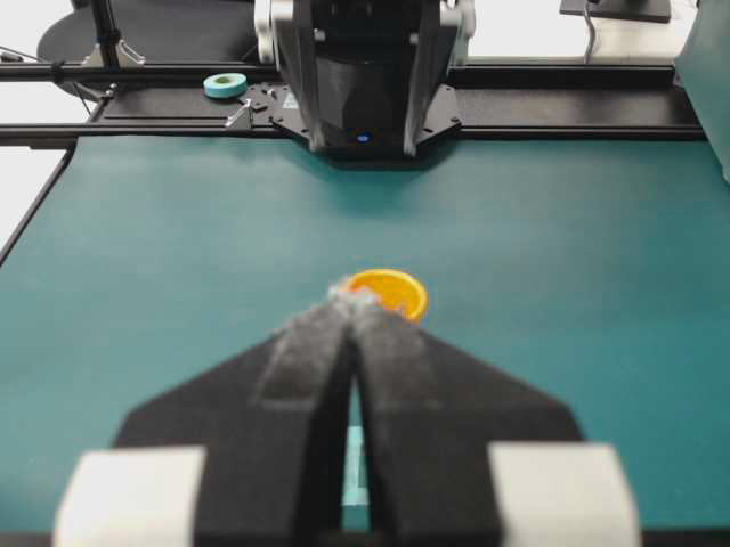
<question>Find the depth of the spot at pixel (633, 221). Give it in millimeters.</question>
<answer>618 mm</answer>
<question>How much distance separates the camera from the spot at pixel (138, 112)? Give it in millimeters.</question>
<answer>760 mm</answer>
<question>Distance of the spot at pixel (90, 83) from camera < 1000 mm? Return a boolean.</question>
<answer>true</answer>
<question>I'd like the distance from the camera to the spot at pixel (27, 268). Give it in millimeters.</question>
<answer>550 mm</answer>
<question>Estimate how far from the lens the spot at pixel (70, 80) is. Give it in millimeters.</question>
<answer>809 mm</answer>
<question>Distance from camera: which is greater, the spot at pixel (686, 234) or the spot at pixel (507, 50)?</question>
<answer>the spot at pixel (507, 50)</answer>
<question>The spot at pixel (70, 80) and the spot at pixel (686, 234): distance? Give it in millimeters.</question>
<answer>644 mm</answer>
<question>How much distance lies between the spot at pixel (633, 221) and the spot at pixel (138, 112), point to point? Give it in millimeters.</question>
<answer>493 mm</answer>
